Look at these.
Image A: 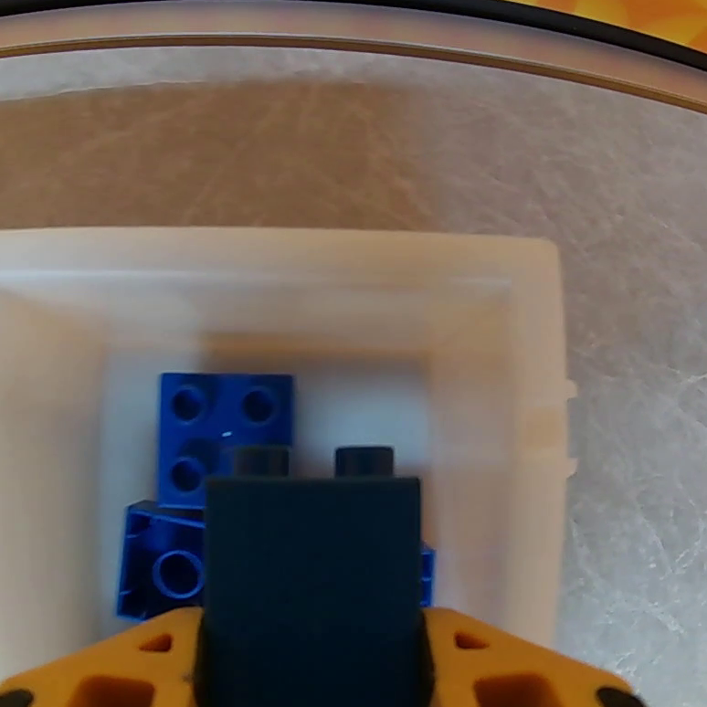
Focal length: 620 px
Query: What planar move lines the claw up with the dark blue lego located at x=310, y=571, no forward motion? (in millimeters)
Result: 0 mm left and 14 mm up
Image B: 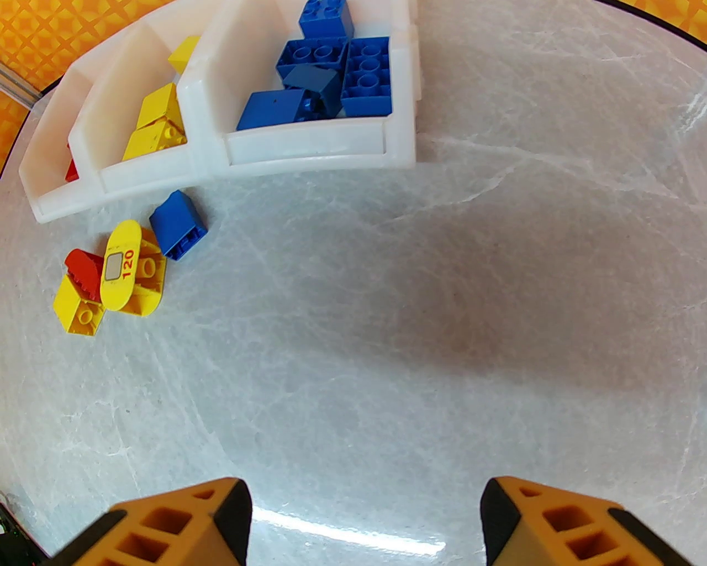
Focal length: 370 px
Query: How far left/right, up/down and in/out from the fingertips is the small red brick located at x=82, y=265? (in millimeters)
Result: 209 mm left, 10 mm up and 150 mm forward
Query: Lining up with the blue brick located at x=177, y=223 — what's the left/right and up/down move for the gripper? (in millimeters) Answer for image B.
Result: 121 mm left and 30 mm up
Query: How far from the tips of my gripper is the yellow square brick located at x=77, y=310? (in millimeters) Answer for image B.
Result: about 249 mm
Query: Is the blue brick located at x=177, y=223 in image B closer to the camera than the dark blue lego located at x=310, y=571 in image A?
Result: nope
